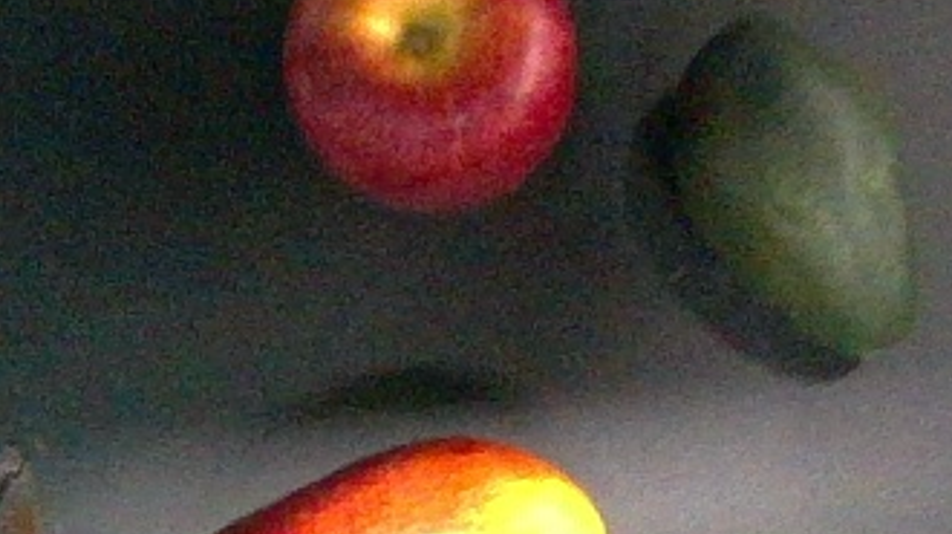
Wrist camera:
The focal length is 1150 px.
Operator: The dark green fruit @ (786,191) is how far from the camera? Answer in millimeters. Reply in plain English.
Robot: The dark green fruit @ (786,191) sits about 306 mm away.
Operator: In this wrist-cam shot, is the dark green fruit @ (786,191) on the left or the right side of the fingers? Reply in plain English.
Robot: Should be right.
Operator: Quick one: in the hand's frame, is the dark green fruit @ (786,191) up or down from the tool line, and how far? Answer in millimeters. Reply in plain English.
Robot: The up/down offset of the dark green fruit @ (786,191) from the tool axis, in the end effector's frame, is 72 mm down.
